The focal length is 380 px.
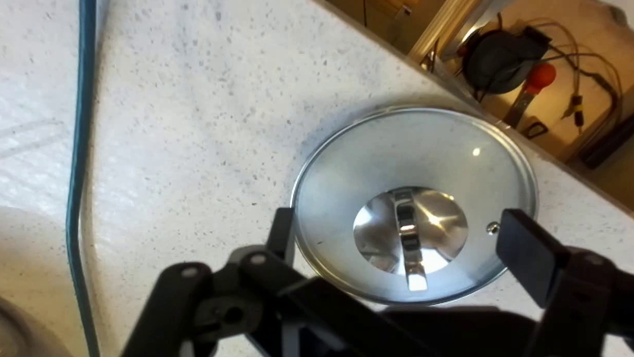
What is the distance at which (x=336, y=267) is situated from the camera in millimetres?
317

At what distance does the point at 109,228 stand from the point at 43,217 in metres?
0.056

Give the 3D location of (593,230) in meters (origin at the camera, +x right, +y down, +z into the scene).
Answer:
(0.203, 0.038, 0.275)

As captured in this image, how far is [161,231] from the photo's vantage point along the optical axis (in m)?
0.315

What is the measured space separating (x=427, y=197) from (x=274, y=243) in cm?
17.1

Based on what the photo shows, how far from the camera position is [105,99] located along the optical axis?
0.262 meters

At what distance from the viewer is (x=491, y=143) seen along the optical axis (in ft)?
0.815

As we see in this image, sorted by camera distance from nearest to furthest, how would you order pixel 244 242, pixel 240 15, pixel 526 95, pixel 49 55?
1. pixel 240 15
2. pixel 49 55
3. pixel 244 242
4. pixel 526 95

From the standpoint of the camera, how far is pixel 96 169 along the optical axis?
0.958 ft

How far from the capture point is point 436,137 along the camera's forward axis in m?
0.251

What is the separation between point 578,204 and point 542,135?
0.509 ft

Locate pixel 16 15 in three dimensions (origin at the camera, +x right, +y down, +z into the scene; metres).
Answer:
(-0.187, -0.101, 0.240)

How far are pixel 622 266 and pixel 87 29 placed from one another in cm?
41.1

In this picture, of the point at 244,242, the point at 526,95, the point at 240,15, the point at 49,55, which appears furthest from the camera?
the point at 526,95

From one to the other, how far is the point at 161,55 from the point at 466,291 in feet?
0.939

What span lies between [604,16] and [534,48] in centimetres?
6.6

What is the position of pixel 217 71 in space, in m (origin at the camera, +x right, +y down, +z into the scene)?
(-0.064, -0.069, 0.244)

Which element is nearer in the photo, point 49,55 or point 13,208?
point 49,55

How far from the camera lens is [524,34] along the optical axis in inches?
13.70

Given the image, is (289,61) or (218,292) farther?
(289,61)

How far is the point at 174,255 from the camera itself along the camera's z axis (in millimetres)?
327

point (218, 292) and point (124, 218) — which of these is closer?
point (218, 292)

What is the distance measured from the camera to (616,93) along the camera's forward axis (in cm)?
36.7
